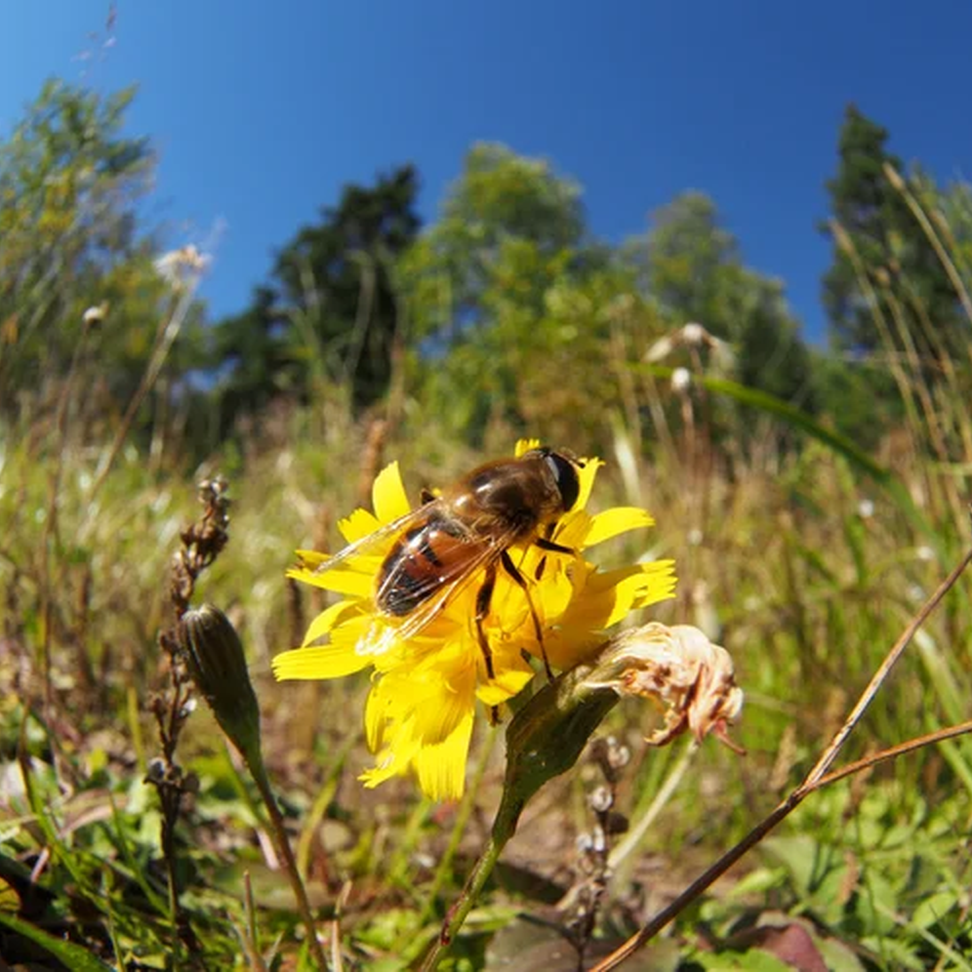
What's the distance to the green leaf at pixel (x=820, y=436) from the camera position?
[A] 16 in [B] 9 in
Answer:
B
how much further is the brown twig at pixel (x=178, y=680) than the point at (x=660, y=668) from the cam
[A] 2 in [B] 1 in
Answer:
B
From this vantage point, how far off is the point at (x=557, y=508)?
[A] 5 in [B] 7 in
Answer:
B
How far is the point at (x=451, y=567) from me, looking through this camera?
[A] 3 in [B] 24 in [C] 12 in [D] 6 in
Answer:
D
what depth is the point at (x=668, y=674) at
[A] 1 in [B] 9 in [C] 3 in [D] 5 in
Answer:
D
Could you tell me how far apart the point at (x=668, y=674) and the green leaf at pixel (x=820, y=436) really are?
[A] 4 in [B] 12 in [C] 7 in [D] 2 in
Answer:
A
